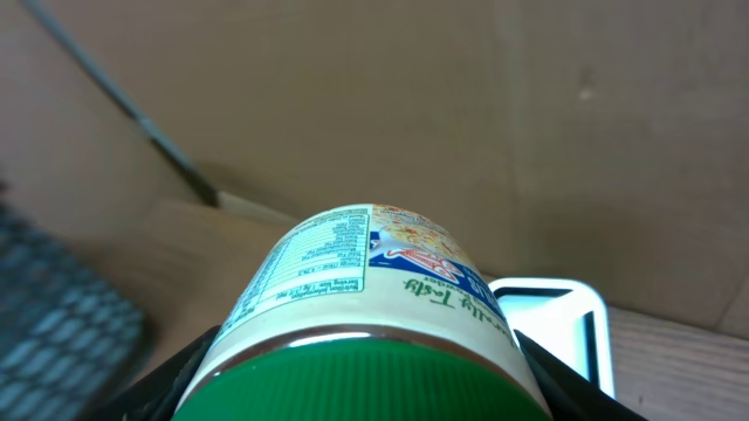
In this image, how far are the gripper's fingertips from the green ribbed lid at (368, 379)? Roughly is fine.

Around 0.04 metres.

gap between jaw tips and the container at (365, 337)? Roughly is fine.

Around 0.03 metres.

